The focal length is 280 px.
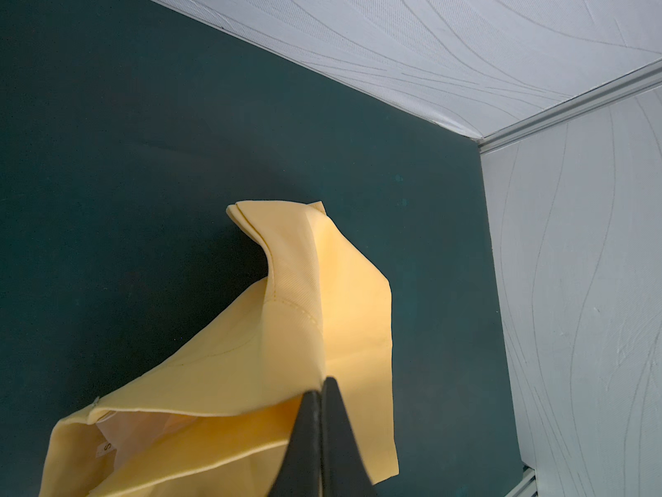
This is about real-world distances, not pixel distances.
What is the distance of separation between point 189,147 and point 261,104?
4.58 inches

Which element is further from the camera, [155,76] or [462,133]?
[462,133]

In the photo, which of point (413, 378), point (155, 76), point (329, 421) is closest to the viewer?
point (329, 421)

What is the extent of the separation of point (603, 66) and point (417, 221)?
392 millimetres

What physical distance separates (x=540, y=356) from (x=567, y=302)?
0.412ft

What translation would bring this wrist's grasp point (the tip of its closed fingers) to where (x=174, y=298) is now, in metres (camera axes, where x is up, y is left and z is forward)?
(0.001, 0.160, 0.191)

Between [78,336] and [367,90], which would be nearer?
[78,336]

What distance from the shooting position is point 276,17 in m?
0.347

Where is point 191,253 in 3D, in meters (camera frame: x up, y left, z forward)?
(-0.005, 0.155, 0.301)

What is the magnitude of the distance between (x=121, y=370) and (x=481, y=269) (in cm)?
64.7

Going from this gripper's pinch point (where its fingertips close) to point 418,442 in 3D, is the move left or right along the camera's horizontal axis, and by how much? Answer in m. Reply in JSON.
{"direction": "right", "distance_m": 0.144}

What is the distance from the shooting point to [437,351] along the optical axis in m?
0.509

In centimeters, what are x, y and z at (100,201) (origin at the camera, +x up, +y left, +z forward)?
(4.3, 22.5, 26.1)

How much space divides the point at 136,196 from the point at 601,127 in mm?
790

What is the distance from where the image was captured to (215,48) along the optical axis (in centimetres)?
34.5

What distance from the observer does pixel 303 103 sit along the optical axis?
41.3 centimetres

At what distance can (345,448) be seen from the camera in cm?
6.7

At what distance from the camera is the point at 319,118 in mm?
427

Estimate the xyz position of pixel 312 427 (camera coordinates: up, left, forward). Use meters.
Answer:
(-0.043, 0.005, 0.073)

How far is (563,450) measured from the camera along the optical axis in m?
0.603

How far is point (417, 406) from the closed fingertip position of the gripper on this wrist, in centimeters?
44.2

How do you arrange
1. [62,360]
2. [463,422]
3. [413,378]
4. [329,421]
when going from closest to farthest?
[329,421] < [62,360] < [413,378] < [463,422]

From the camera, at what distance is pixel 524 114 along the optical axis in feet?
2.012

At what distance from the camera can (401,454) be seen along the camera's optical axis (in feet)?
1.423

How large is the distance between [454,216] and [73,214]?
23.82 inches

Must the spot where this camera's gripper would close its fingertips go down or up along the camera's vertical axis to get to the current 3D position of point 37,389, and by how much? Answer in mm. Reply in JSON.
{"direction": "down", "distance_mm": 60}

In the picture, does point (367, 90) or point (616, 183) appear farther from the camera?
point (616, 183)
